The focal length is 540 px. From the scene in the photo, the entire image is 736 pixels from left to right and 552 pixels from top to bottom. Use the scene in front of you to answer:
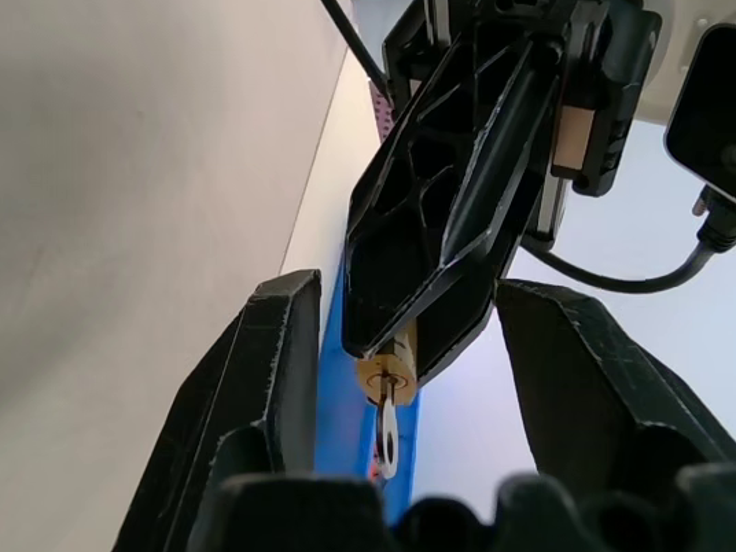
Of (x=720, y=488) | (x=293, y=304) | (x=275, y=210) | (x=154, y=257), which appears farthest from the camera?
(x=275, y=210)

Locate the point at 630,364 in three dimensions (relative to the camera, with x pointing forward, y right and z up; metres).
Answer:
(0.069, 0.034, -0.011)

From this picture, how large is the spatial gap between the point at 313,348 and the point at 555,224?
8.6cm

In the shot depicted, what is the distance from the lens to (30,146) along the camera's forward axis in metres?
0.181

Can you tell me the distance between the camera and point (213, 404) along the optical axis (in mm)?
65

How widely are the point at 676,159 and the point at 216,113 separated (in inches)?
9.38

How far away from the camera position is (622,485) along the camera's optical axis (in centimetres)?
6.5

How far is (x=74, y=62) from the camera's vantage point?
197 millimetres

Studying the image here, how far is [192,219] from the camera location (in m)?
0.279

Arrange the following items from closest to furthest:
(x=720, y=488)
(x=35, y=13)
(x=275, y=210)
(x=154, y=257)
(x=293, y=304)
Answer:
(x=720, y=488) < (x=293, y=304) < (x=35, y=13) < (x=154, y=257) < (x=275, y=210)

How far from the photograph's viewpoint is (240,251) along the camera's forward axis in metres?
0.334

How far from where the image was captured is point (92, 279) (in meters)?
0.211

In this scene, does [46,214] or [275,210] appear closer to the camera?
[46,214]

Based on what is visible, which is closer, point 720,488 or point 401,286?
point 720,488

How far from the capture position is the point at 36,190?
0.183 metres

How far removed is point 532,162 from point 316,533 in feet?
0.342

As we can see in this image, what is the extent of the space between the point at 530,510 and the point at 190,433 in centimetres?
3.8

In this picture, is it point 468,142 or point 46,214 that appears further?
point 46,214

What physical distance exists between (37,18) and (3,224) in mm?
72

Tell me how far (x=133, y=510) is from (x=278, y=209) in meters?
0.341

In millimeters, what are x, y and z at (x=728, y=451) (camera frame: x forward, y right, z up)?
(61, 41, -20)

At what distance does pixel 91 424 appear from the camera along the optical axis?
0.213m

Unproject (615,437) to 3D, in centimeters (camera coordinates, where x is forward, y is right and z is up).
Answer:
(6.6, 3.0, -2.0)
